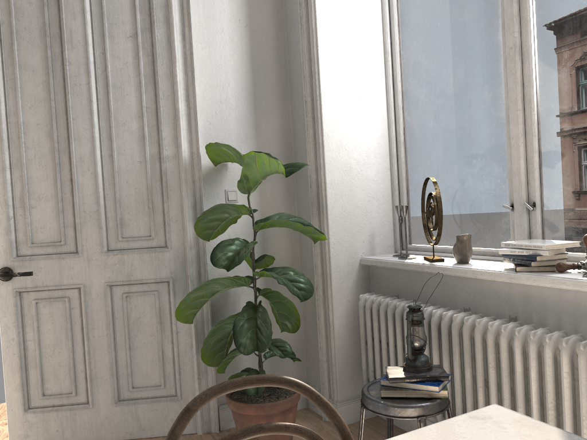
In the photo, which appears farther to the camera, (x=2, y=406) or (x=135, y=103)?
(x=2, y=406)

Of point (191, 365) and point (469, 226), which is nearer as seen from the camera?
point (469, 226)

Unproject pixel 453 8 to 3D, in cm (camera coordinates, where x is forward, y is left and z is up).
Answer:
(260, -82, 111)

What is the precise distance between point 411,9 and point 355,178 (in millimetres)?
1005

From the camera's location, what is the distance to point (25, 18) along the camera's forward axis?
279cm

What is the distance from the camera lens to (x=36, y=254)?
2.82m

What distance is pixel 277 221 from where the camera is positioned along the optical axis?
2.63 meters

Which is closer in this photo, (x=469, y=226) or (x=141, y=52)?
(x=469, y=226)

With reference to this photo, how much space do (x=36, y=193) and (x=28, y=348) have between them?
0.86 metres

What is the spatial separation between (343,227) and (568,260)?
118 centimetres

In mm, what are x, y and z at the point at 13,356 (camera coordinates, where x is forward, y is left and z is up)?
(2810, 1548, -732)

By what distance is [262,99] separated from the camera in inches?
121

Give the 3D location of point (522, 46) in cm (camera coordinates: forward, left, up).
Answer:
(225, -101, 79)

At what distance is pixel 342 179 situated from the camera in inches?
115

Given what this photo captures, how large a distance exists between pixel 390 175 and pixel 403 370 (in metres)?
1.40

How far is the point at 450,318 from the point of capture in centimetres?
224

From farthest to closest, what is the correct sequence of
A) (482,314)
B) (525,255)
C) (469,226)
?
(469,226) > (482,314) > (525,255)

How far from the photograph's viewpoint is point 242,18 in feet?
9.90

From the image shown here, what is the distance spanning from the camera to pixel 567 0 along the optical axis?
2.07 meters

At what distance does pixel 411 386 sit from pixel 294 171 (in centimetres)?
105

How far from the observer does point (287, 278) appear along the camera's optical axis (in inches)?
101

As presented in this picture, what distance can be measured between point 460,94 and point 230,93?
4.21 feet

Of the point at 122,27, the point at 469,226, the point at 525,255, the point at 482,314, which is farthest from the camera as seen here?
the point at 122,27
